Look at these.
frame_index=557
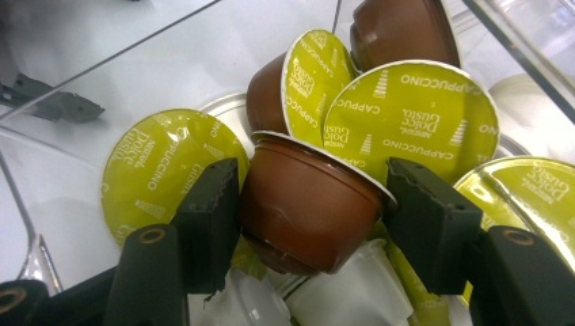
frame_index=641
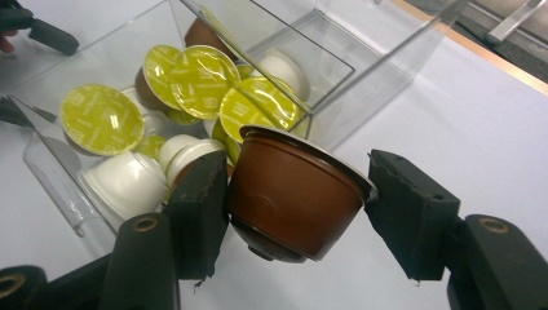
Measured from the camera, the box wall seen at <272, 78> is 17 cm away.
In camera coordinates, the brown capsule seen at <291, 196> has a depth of 8 cm.
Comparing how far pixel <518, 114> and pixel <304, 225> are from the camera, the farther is pixel <518, 114>.
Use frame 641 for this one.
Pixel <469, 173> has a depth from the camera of 27 cm.
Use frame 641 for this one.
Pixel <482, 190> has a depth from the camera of 26 cm.
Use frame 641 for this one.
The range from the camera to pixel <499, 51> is 129 cm.
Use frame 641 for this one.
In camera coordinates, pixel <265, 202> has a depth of 8 cm.
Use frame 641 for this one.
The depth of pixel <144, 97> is 22 cm.
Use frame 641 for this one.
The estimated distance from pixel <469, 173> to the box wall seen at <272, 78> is 22 cm.
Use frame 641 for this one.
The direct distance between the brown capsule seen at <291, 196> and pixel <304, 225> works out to 1 cm.
